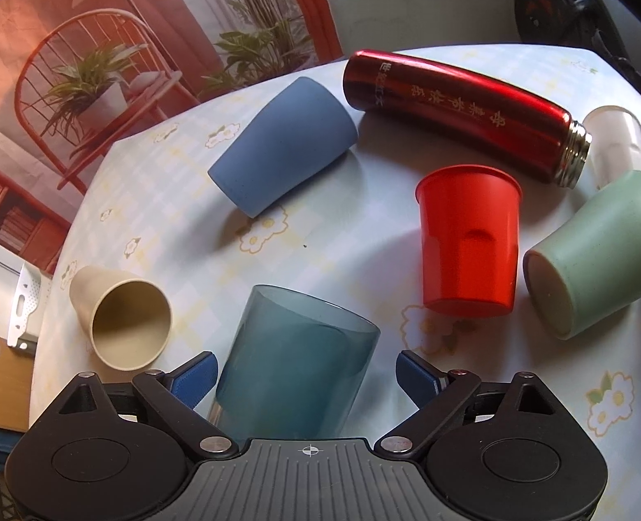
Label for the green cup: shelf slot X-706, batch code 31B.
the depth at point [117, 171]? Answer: 393 millimeters
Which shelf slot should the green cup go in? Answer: The green cup should go in shelf slot X-706.
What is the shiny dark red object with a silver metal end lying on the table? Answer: It is a metal flask.
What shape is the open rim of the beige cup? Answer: The rim of the beige cup is round.
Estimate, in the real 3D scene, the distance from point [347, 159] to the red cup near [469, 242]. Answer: 147 millimeters
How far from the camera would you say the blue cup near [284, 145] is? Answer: 207 millimeters
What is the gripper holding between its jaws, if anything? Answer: The gripper's jaws are open and it isn't holding anything.
